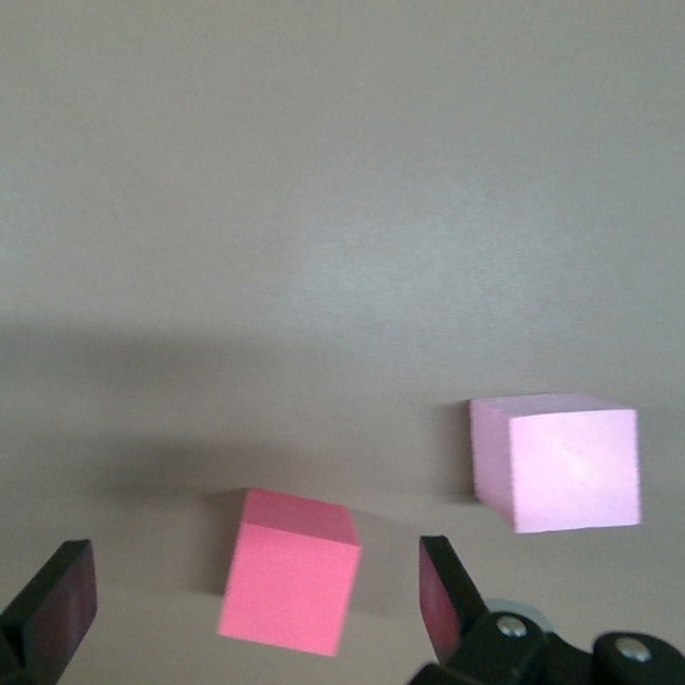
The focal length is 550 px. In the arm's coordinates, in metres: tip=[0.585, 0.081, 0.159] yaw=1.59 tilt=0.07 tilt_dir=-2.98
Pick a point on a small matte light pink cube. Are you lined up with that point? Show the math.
Small matte light pink cube: pixel (552, 455)
Where the gripper would land: (276, 433)
Offset right in the picture ≈ 0.137 m
Offset up in the picture ≈ -0.002 m
Picture right, in the arm's axes = (cos(yaw), sin(yaw)) = (cos(1.59), sin(1.59)) = (-0.019, 1.000)
Picture up, in the arm's axes = (-sin(yaw), cos(yaw)) = (-1.000, -0.019)
Move = offset right * picture right + offset up * picture up = 0.137 * (-0.019, 1.000) + (-0.002) * (-1.000, -0.019) = (-0.001, 0.137) m
Goal = tip + move = (0.585, 0.081) + (-0.001, 0.137) = (0.584, 0.218) m
Length of the move = sqrt((-0.001)^2 + 0.137^2) = 0.137 m
Lined up (within 0.02 m)? 0.137 >= 0.02, so no
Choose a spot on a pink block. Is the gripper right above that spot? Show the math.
Pink block: pixel (298, 548)
Where the gripper would land: (276, 433)
Offset right in the picture ≈ 0.013 m
Offset up in the picture ≈ -0.045 m
Picture right, in the arm's axes = (cos(yaw), sin(yaw)) = (cos(1.59), sin(1.59)) = (-0.019, 1.000)
Picture up, in the arm's axes = (-sin(yaw), cos(yaw)) = (-1.000, -0.019)
Move = offset right * picture right + offset up * picture up = 0.013 * (-0.019, 1.000) + (-0.045) * (-1.000, -0.019) = (0.045, 0.014) m
Goal = tip + move = (0.585, 0.081) + (0.045, 0.014) = (0.630, 0.095) m
Length of the move = sqrt(0.045^2 + 0.014^2) = 0.047 m
Lined up (within 0.02 m)? 0.047 >= 0.02, so no
